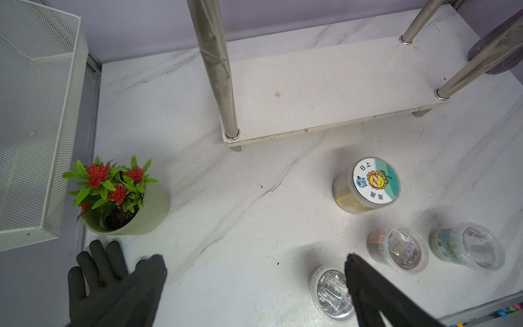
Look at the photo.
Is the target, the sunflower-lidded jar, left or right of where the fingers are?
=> Right.
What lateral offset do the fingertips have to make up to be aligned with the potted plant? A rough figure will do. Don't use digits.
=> Left by two hundred millimetres.
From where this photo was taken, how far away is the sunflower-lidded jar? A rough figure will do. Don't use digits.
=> Three hundred four millimetres.
